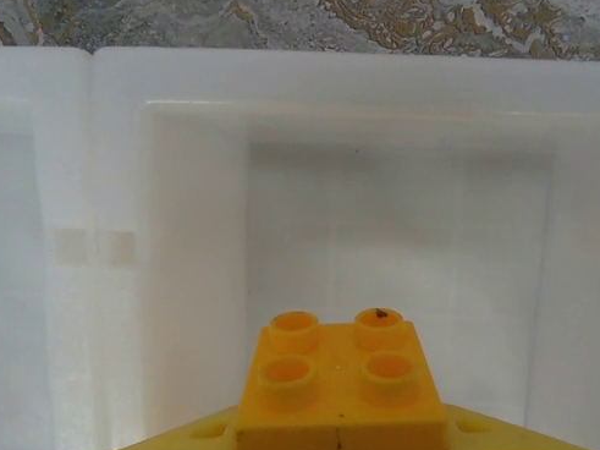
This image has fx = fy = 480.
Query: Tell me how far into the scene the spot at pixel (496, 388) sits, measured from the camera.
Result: About 6.2in.
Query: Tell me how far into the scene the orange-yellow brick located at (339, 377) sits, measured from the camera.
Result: About 3.2in.
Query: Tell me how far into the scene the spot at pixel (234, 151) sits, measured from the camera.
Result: About 5.7in.
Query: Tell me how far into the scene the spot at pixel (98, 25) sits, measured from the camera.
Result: About 6.5in.
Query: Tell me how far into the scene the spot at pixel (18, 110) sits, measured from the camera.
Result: About 3.5in.
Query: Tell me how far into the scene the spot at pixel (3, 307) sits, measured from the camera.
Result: About 7.0in.
